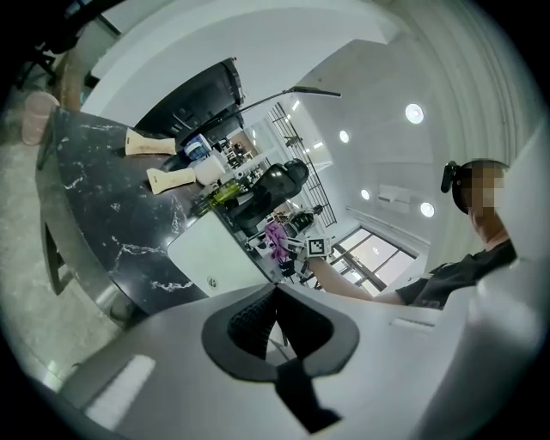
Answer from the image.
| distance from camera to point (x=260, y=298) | 7.7 centimeters. |
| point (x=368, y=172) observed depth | 458.4 centimeters. |
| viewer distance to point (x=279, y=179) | 107.5 centimeters. |
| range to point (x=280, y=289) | 8.8 centimeters. |
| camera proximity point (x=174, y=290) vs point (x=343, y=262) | Point (x=174, y=290). |
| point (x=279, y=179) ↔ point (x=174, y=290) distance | 105.3 centimeters. |
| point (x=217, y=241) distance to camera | 36.4 centimeters. |
